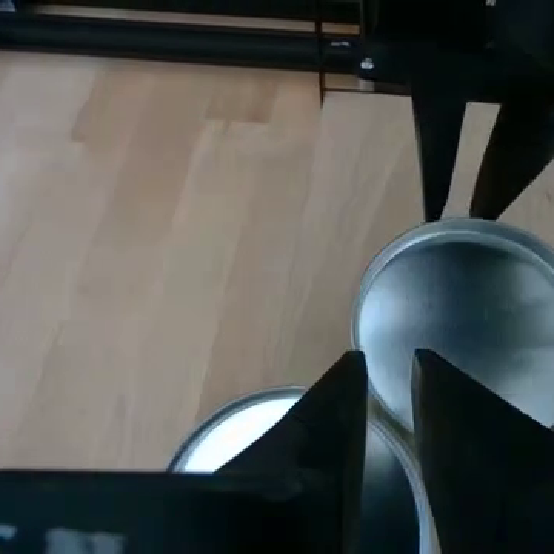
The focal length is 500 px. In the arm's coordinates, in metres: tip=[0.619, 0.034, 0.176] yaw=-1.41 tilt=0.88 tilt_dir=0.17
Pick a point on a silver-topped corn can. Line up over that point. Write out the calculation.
Silver-topped corn can: pixel (482, 322)
Where the gripper would land: (379, 407)
Gap right in the image ~ 0.031 m
Gap up in the image ~ 0.024 m
Image right, in the arm's axes = (cos(yaw), sin(yaw)) = (cos(-1.41), sin(-1.41)) = (0.160, -0.987)
Image up, in the arm's axes = (-sin(yaw), cos(yaw)) = (0.987, 0.160)
Move = gap right * image right + gap up * image up = 0.031 * (0.160, -0.987) + 0.024 * (0.987, 0.160) = (0.029, -0.027) m
New position = tip + move = (0.619, 0.034) + (0.029, -0.027) = (0.648, 0.007) m
Distance to move = sqrt(0.029**2 + (-0.027)**2) = 0.040 m
Lined up before moving (within 0.02 m)? 0.040 >= 0.02, so no
